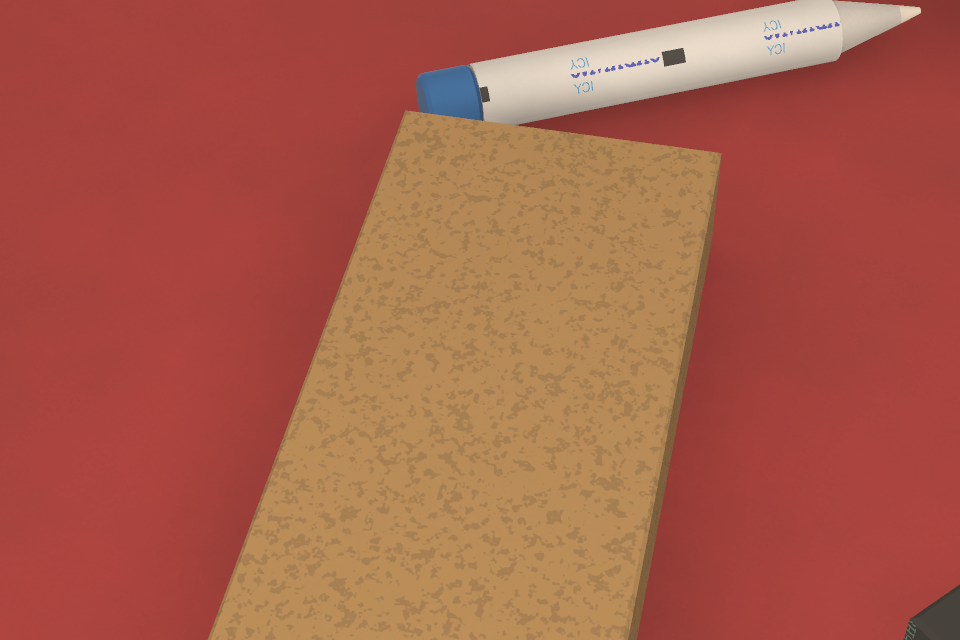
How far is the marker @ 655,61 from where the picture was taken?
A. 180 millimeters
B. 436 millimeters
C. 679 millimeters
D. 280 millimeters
B
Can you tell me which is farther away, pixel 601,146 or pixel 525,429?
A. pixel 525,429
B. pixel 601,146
B
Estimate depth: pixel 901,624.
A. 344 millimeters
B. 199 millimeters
A
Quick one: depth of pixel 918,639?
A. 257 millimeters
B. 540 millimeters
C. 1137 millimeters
A
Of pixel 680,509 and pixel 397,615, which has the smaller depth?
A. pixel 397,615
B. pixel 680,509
A
